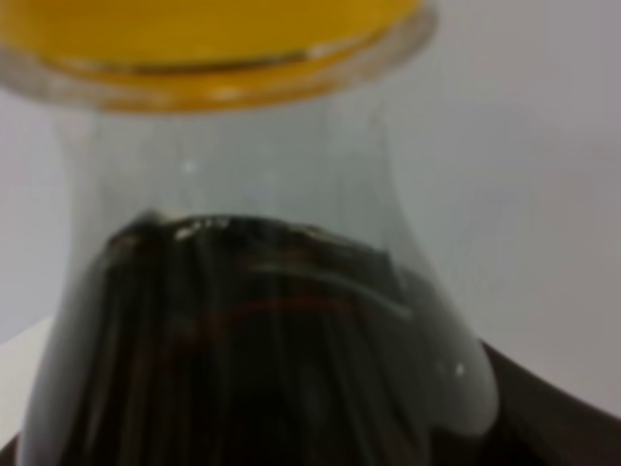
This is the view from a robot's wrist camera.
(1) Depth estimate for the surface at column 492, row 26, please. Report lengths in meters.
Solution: 0.531
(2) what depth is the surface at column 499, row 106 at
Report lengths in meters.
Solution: 0.539
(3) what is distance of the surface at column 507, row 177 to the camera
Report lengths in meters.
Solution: 0.551
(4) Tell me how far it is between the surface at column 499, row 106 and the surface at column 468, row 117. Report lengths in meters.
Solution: 0.029
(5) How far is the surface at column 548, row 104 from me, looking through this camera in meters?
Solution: 0.527
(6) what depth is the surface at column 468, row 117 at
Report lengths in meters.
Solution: 0.550
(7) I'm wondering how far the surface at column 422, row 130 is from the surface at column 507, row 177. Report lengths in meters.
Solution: 0.091
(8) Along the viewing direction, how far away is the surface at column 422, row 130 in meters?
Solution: 0.569
